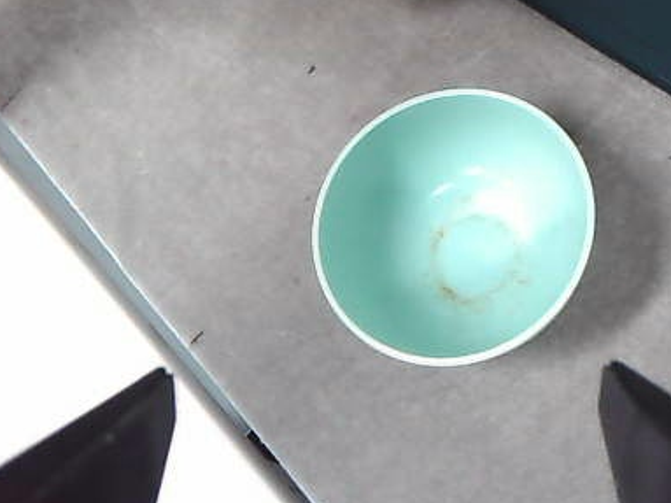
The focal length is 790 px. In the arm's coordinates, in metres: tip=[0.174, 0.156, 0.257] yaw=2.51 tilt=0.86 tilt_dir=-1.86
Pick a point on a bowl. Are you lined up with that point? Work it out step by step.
Bowl: pixel (454, 225)
Going straight down, the gripper lands at: (586, 496)
Offset right in the picture ≈ -0.050 m
Offset up in the picture ≈ 0.122 m
Picture right, in the arm's axes = (cos(yaw), sin(yaw)) = (cos(2.51), sin(2.51)) = (-0.807, 0.590)
Picture up, in the arm's axes = (-sin(yaw), cos(yaw)) = (-0.590, -0.807)
Move = offset right * picture right + offset up * picture up = -0.050 * (-0.807, 0.590) + 0.122 * (-0.590, -0.807) = (-0.032, -0.128) m
Goal = tip + move = (0.174, 0.156) + (-0.032, -0.128) = (0.142, 0.028) m
Length of the move = sqrt((-0.032)^2 + (-0.128)^2) = 0.132 m
Lined up (within 0.02 m)? 0.132 >= 0.02, so no
